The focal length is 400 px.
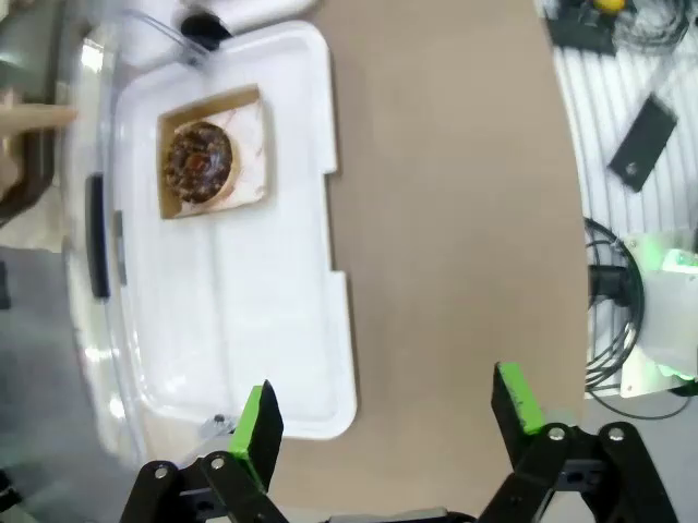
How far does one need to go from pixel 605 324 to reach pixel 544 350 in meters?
0.170

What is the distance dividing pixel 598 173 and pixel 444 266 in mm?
291

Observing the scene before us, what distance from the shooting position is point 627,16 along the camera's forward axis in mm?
404

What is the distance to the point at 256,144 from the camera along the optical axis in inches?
16.33

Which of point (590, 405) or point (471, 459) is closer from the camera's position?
point (471, 459)

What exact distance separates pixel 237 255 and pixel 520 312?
309 mm

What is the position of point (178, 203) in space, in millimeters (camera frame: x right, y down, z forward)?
(-196, -74, 425)

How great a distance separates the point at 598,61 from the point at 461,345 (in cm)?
46.1

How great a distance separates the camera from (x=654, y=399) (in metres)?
0.444

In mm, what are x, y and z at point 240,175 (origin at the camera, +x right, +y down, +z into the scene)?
(-119, -101, 421)

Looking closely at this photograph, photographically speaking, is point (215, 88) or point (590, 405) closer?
point (215, 88)

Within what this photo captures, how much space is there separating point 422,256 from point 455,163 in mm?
99

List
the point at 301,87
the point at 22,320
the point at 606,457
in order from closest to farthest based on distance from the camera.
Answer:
the point at 606,457, the point at 301,87, the point at 22,320

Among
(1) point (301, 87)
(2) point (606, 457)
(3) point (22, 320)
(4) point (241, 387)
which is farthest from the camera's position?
(3) point (22, 320)

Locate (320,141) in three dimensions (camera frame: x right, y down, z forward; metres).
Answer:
(-0.028, -0.125, 0.380)

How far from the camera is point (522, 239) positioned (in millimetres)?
363

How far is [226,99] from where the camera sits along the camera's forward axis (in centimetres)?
40.5

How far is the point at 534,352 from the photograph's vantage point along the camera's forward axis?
1.208ft

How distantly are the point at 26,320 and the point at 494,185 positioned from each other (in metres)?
2.562

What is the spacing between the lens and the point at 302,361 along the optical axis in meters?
0.420

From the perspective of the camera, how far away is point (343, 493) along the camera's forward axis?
434 mm

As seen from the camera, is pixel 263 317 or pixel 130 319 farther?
pixel 130 319

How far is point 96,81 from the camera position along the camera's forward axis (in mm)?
252
